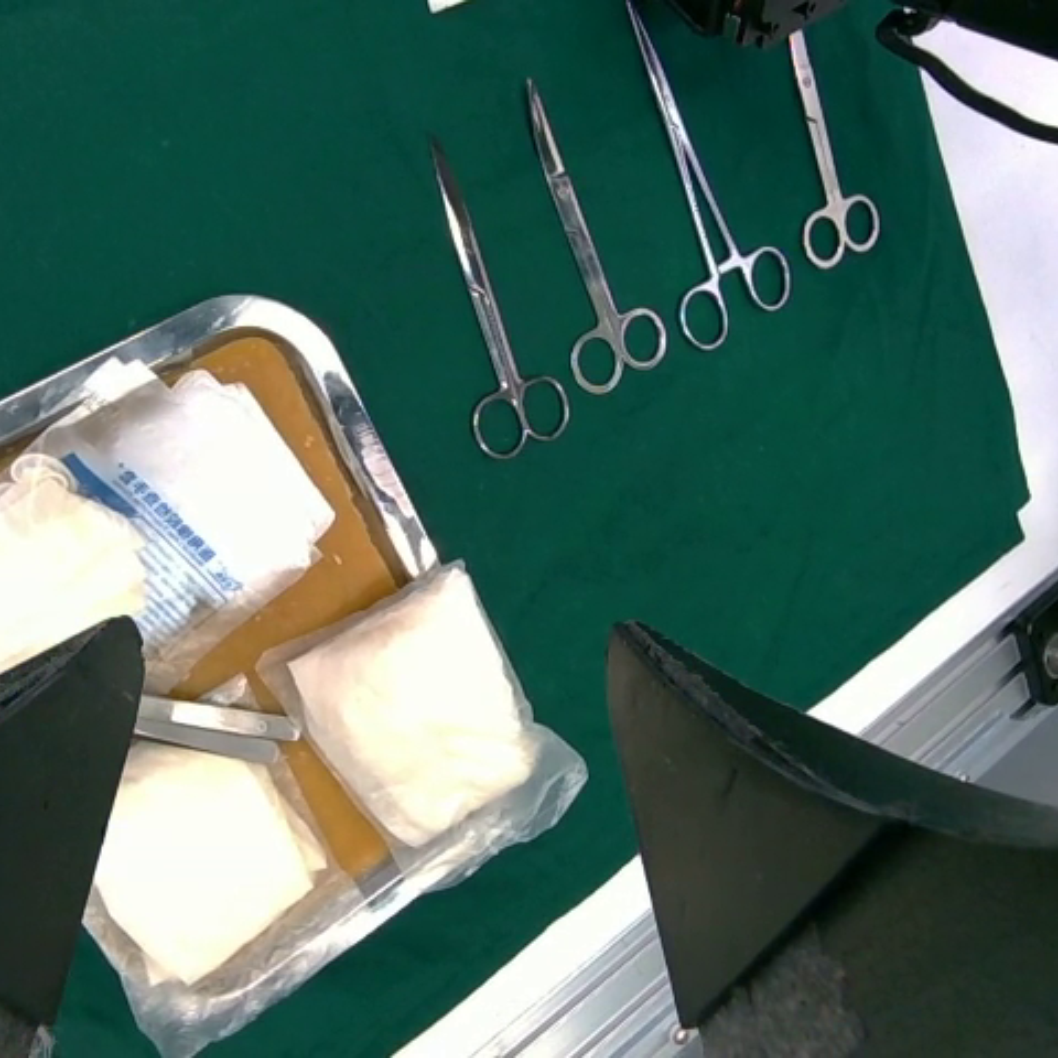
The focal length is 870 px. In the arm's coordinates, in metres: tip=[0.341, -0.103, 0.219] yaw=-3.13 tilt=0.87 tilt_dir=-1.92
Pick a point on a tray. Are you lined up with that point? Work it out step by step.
Tray: at (256, 342)
Spot straight below the gripper: (206, 540)
Offset right in the image ~ 0.022 m
Offset up in the image ~ 0.075 m
Image right, in the arm's axes = (cos(yaw), sin(yaw)) = (cos(-3.13), sin(-3.13)) = (-1.000, -0.012)
Image up, in the arm's axes = (-sin(yaw), cos(yaw)) = (0.012, -1.000)
Move = offset right * image right + offset up * image up = 0.022 * (-1.000, -0.012) + 0.075 * (0.012, -1.000) = (-0.021, -0.075) m
New position = tip + move = (0.341, -0.103) + (-0.021, -0.075) = (0.320, -0.178) m
Distance to move = sqrt((-0.021)**2 + (-0.075)**2) = 0.078 m
Lined up (within 0.02 m)? 0.078 >= 0.02, so no
